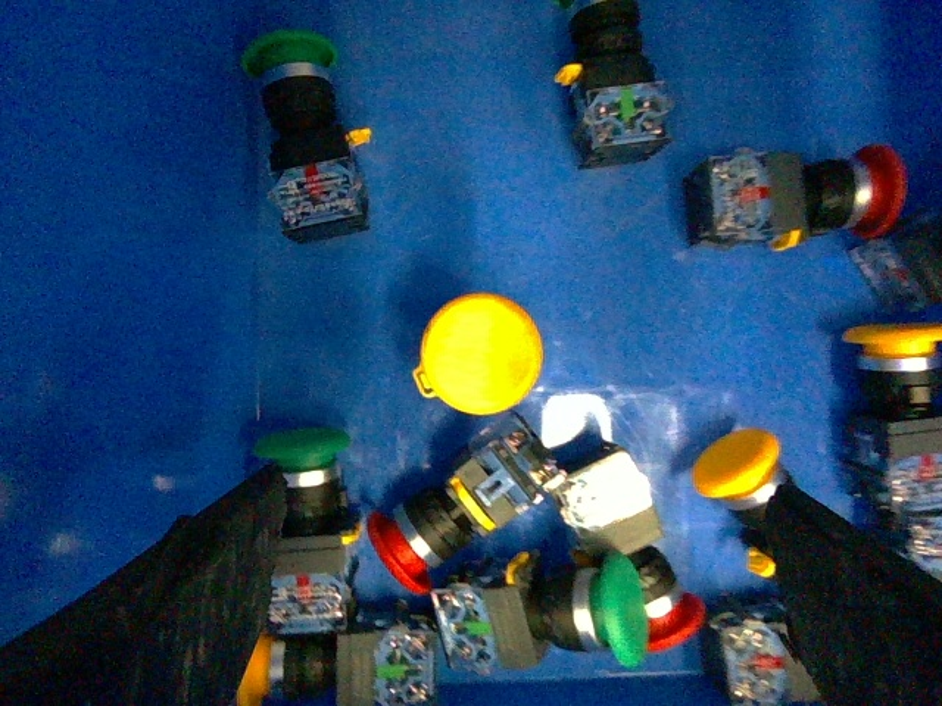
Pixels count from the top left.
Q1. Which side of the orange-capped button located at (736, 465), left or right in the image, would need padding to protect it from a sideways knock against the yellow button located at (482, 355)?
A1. left

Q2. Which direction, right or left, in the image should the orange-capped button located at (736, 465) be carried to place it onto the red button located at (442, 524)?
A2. left

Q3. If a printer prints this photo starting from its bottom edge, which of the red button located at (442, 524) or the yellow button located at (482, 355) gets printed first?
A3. the red button

